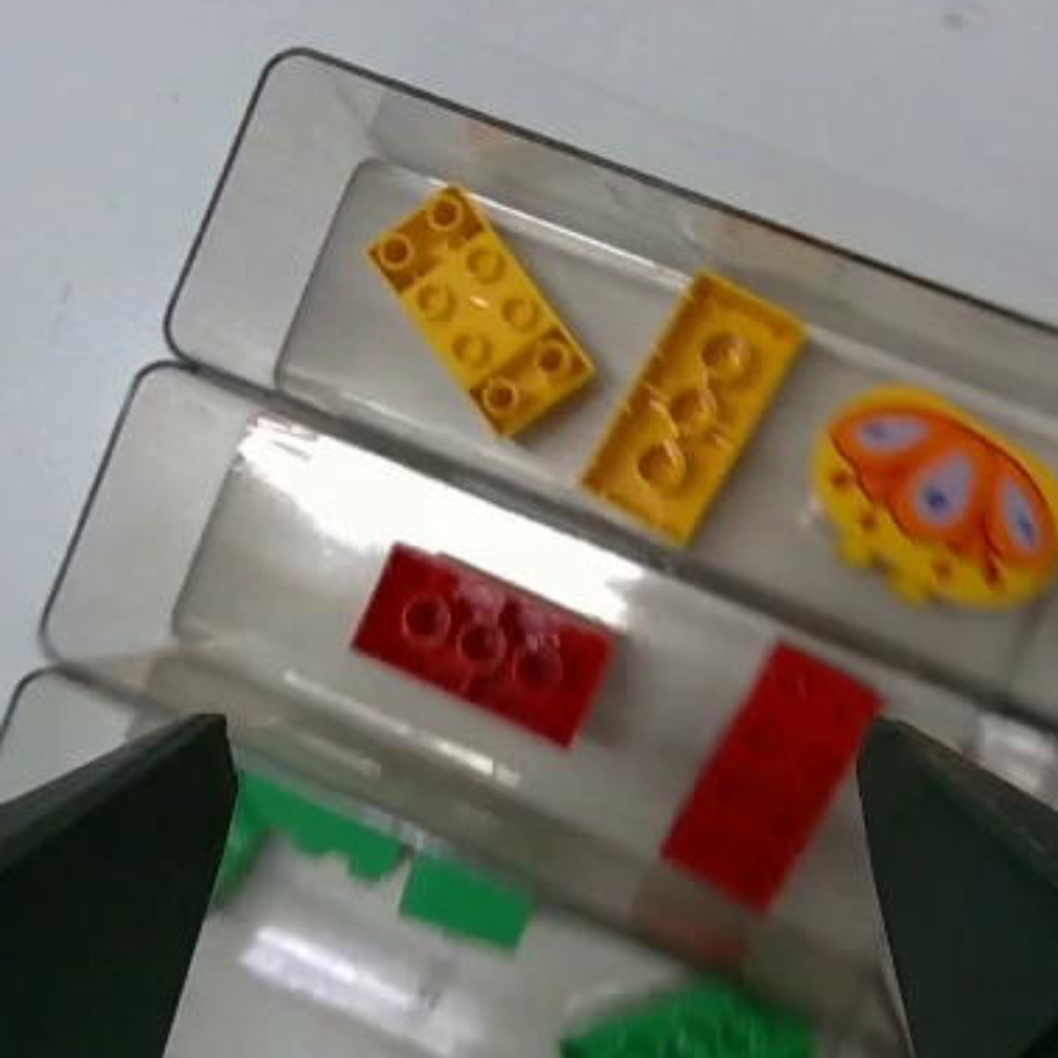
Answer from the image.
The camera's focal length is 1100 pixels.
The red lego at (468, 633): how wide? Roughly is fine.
0.03 m
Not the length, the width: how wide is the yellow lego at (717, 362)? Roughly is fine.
0.03 m
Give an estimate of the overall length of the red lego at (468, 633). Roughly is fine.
0.06 m
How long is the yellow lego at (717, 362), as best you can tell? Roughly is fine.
0.06 m
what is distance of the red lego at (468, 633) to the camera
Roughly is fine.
0.28 m
